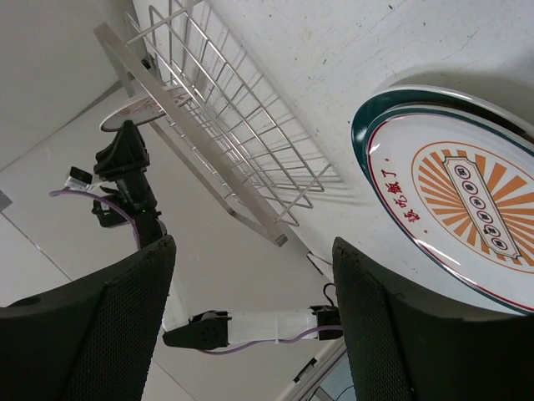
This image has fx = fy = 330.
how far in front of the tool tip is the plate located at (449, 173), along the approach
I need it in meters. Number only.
0.077
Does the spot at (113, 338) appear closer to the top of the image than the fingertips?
no
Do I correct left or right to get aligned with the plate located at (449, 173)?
right
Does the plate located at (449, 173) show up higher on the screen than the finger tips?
yes
